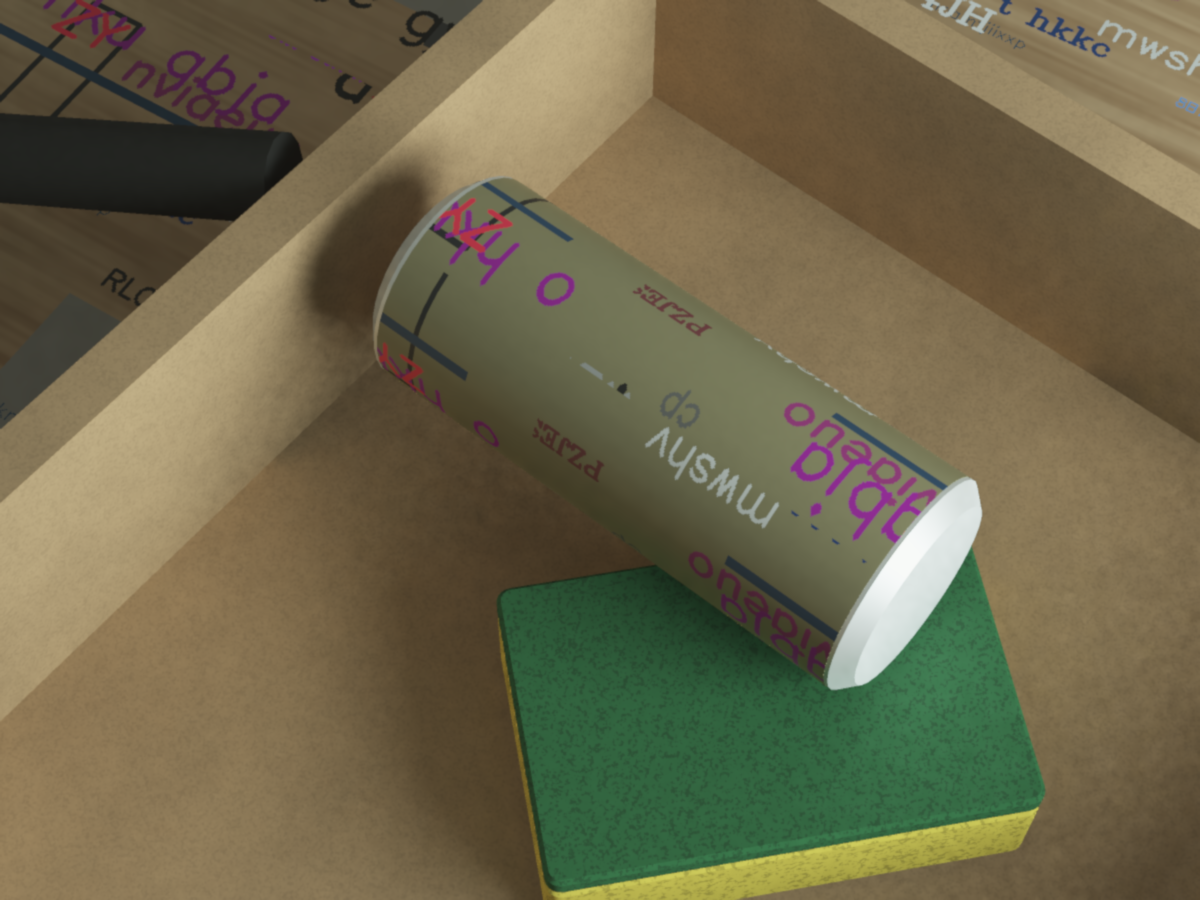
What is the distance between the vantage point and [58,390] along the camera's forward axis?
0.460m

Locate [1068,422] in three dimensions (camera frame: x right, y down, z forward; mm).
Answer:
(117, -7, 541)

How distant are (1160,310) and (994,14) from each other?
0.138 metres

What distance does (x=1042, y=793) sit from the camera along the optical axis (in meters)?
0.458

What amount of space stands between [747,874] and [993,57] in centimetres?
19.8

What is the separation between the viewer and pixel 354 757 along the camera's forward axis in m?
0.495

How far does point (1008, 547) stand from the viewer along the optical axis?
1.715 feet

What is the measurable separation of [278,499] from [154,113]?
0.429 feet

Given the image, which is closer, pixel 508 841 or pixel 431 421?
pixel 508 841

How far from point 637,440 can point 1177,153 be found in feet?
0.720

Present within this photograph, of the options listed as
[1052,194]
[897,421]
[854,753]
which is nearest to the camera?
[854,753]

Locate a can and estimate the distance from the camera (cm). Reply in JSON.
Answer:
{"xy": [675, 429], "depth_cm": 44.5}

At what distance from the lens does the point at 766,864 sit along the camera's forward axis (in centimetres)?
45.9

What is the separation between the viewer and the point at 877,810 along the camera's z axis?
1.494 ft

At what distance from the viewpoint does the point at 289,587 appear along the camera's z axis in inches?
20.34

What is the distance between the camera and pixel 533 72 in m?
0.528

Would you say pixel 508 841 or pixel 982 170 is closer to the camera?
pixel 508 841

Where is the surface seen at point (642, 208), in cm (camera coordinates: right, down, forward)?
(1.1, -6.4, 57.4)
